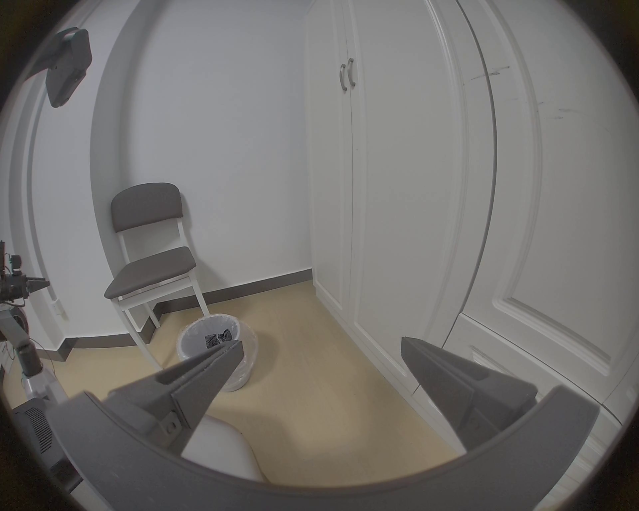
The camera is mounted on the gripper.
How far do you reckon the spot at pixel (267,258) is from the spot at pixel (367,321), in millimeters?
About 773 millimeters
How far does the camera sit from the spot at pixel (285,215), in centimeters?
About 107.9 centimeters
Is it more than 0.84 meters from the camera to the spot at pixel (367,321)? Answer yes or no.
No
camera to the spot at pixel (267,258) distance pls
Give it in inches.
About 44.3 inches
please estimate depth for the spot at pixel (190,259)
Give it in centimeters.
About 60.0 centimeters
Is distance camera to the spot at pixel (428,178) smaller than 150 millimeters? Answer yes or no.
No
